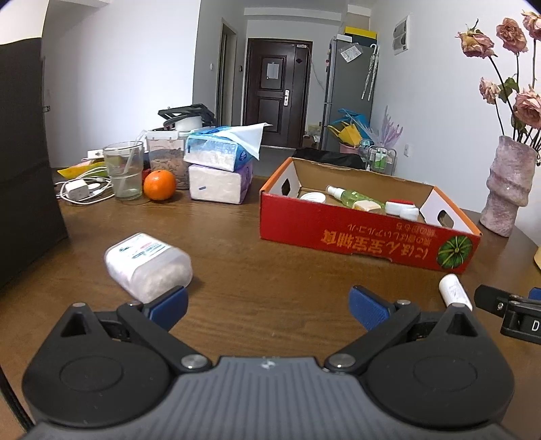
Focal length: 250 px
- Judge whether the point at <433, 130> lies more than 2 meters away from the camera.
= no
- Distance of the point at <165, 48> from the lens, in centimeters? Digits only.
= 208.3
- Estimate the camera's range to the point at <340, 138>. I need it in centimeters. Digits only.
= 257.6
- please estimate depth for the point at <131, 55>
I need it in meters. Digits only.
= 2.113
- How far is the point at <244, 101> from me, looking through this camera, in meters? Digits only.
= 4.314
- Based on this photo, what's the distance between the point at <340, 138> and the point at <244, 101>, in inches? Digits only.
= 99.7
